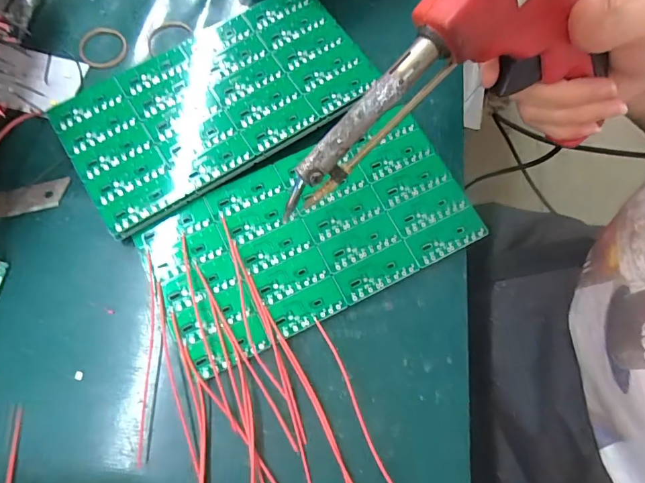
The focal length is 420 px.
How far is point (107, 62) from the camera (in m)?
0.296
